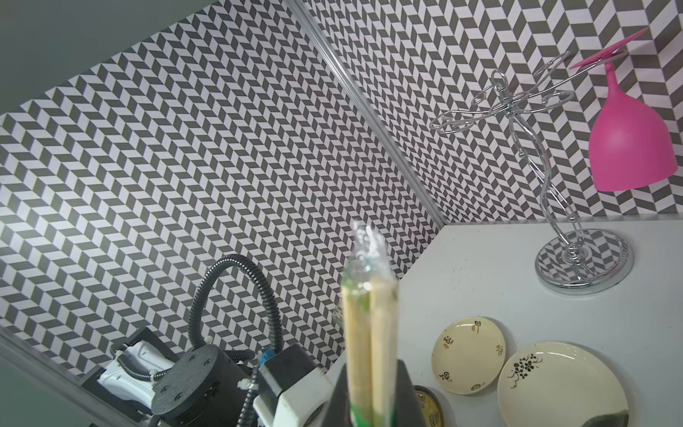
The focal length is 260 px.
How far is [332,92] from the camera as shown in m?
0.851

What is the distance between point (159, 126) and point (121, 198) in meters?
0.188

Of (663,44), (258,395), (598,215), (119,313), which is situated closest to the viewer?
(258,395)

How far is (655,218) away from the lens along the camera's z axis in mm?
404

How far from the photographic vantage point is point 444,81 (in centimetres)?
57.9

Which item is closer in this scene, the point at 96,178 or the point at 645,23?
the point at 645,23

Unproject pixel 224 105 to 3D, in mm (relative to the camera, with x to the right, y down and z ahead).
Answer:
(-316, -274, 739)

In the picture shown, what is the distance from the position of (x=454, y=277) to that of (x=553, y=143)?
1.171 ft

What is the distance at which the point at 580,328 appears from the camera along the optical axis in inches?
14.17

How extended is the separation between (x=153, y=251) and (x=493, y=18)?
0.865m

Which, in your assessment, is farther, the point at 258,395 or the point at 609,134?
the point at 609,134

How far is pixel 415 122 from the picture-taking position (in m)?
0.727

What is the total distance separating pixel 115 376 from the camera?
1.176 ft

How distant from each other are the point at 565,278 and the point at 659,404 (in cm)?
20.0

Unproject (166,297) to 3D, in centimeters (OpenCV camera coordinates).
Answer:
(-44.4, 20.2, 67.4)

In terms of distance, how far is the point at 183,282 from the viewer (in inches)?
27.07

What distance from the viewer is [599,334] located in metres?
0.337

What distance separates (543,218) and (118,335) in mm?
1062

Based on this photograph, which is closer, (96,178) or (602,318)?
(602,318)

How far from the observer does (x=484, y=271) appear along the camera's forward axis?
1.936ft

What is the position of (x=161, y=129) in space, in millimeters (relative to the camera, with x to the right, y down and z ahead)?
(-451, -193, 690)

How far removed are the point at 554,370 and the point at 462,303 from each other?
0.225m

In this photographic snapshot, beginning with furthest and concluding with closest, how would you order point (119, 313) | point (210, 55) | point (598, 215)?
point (210, 55) > point (119, 313) > point (598, 215)
